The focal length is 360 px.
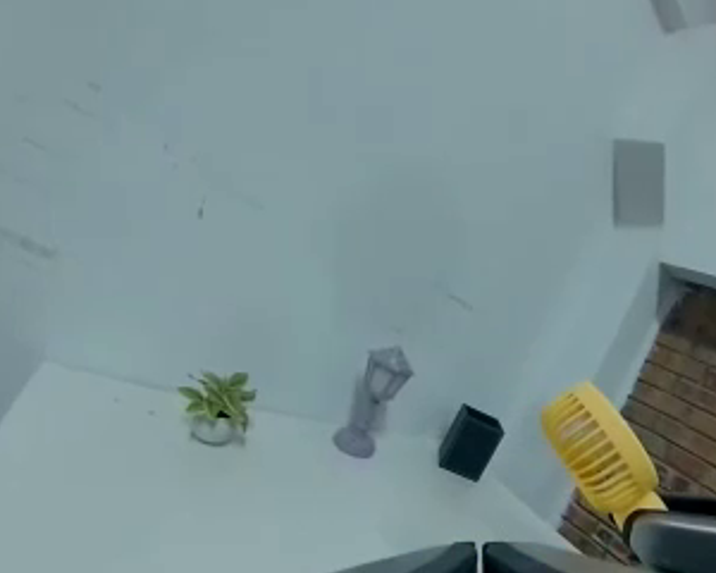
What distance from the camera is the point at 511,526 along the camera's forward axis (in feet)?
1.527

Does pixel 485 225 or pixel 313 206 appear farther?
pixel 485 225

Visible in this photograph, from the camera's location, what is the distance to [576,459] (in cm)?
14.1

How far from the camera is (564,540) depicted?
451mm

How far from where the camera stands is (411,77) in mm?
560

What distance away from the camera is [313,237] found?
56.8cm

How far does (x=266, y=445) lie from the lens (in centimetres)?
49.0

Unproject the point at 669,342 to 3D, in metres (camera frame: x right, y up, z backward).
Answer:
(0.818, -0.115, -0.721)

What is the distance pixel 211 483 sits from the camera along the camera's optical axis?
14.67 inches

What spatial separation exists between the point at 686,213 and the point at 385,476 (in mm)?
954

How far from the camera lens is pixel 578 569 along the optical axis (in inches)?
2.18

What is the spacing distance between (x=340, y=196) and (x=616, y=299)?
26.71 inches

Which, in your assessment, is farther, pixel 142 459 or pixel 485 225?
pixel 485 225

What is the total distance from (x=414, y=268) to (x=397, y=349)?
6.03 inches

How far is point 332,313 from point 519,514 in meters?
0.487

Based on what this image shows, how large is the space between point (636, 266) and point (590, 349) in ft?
0.803

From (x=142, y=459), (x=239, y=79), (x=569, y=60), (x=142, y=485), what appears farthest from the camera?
(x=569, y=60)

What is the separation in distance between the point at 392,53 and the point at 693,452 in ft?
3.447

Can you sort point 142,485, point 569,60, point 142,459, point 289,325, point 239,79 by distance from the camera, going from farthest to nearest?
point 569,60, point 289,325, point 239,79, point 142,459, point 142,485

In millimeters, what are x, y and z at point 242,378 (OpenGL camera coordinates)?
(-154, -114, -473)

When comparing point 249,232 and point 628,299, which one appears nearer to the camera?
point 249,232

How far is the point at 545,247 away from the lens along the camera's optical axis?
2.422 feet

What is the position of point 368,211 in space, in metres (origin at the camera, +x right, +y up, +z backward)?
(0.015, 0.119, -0.589)
